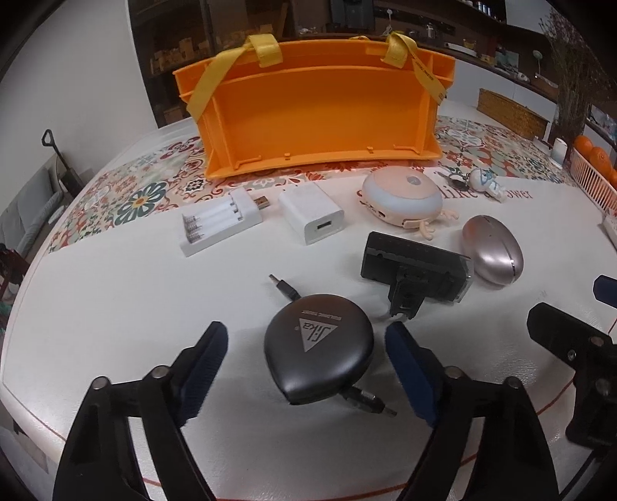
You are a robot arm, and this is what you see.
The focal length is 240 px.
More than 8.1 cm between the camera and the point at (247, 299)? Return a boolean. true
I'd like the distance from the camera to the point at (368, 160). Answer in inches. ~10.3 in
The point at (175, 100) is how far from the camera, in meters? ~1.019 m
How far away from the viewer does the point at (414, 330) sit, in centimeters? ~12.8 cm
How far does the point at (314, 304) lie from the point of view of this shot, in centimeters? ~11.8 cm
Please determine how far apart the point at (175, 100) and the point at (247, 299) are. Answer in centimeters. ~152.0 cm
